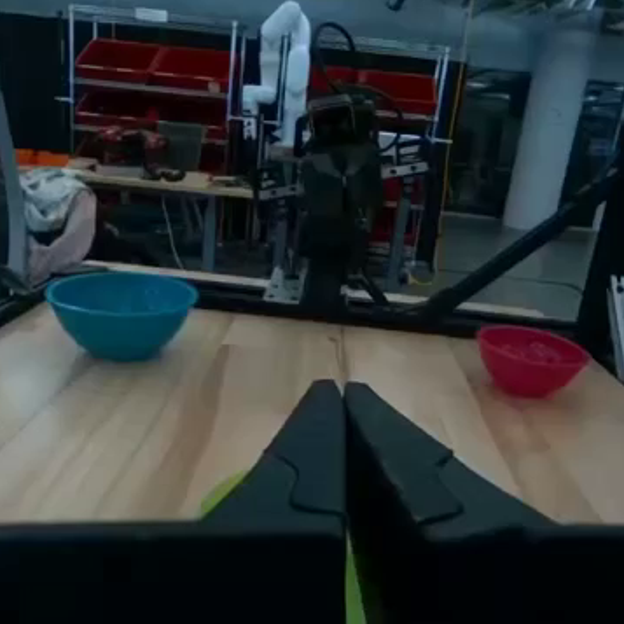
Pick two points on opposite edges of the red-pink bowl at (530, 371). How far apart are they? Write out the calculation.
Physical span ≈ 9.9 cm
Edges: (485, 362), (586, 362)
Apparent span = 586 − 485 = 101 px
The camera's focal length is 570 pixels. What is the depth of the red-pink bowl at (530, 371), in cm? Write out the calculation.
Depth = focal length × physical span / apparent span = 570 × 9.9 / 101 = 55.9 cm
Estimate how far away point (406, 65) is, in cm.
455.0
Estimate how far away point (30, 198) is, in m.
1.934
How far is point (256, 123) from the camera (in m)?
2.738
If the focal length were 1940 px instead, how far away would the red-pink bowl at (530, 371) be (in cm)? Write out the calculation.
Depth = focal length × physical span / apparent span = 1940 × 9.9 / 101 = 190.2 cm
